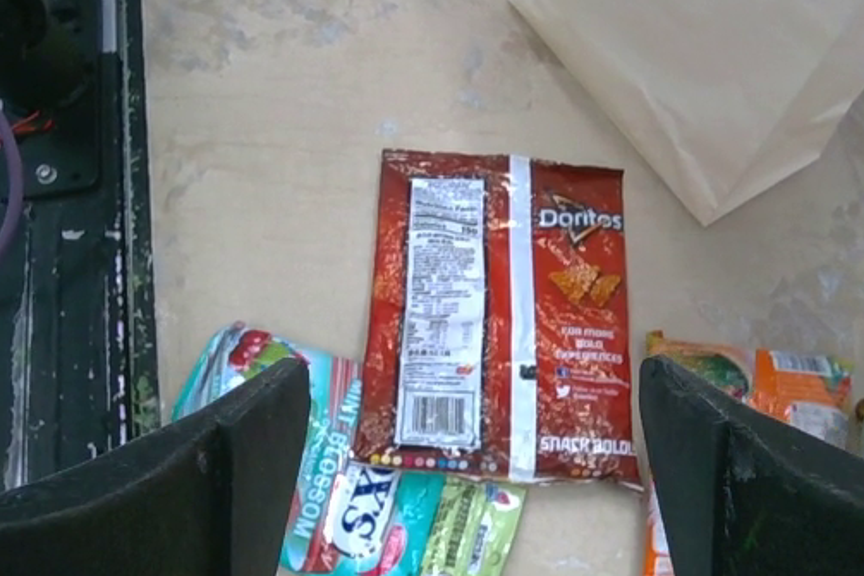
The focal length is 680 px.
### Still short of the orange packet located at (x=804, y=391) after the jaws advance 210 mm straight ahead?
no

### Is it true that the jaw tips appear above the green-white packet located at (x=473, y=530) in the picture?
yes

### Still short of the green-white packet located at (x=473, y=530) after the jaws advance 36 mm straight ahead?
yes

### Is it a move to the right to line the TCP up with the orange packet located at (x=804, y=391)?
yes

